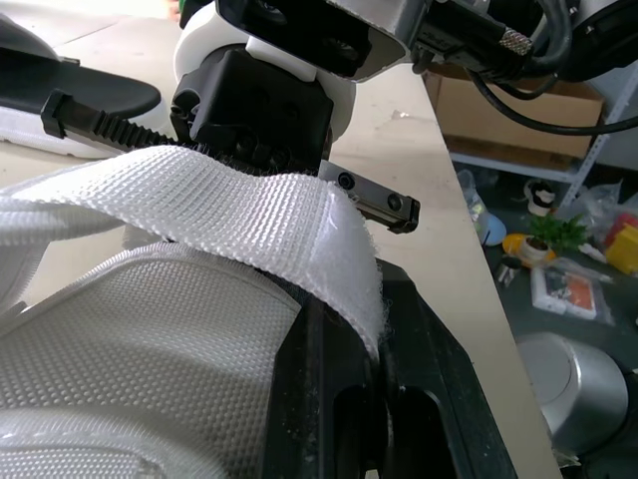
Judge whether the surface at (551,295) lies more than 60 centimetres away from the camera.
yes

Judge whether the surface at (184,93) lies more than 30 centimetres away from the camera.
no

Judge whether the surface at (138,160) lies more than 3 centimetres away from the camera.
yes

